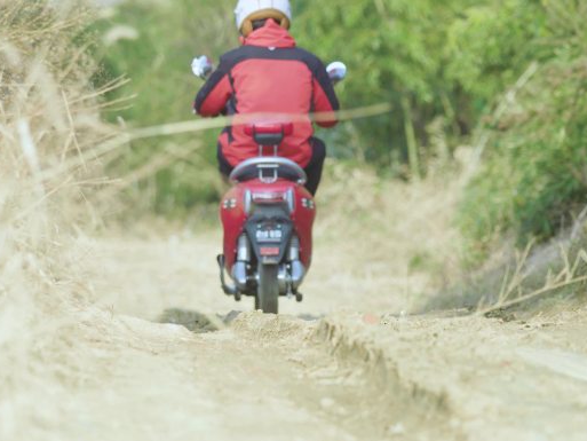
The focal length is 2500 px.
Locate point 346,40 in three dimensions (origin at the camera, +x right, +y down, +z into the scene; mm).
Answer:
(694, -2369, 32908)

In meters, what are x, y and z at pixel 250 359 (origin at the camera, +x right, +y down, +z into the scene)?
(-0.17, 0.54, 9.80)

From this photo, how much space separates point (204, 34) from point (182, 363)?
30390mm

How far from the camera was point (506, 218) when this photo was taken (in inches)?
853

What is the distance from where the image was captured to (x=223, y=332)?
11741mm

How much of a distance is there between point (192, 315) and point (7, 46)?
5762 millimetres

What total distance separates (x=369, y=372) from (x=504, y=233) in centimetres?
1300

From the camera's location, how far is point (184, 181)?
4259 centimetres

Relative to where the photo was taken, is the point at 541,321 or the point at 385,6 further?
the point at 385,6

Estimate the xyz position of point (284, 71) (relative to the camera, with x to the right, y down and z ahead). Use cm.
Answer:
(-5, -80, 1345)

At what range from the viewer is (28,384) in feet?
24.7

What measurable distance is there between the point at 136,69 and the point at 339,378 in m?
33.9

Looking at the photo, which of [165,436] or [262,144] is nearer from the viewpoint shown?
[165,436]

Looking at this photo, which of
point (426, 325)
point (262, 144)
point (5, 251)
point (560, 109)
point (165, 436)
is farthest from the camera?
point (560, 109)

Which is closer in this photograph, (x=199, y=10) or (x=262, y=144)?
(x=262, y=144)

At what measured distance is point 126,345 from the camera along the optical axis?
9.69m

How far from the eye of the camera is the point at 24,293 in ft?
27.3

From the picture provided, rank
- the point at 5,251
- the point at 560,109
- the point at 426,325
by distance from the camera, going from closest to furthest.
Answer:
1. the point at 5,251
2. the point at 426,325
3. the point at 560,109

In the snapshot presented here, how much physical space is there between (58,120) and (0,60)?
186 centimetres

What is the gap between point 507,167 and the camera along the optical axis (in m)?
22.8

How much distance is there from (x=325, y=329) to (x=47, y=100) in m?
1.52

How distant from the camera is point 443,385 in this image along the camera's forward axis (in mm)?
7662

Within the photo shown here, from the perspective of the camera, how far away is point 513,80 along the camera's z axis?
25.0 m
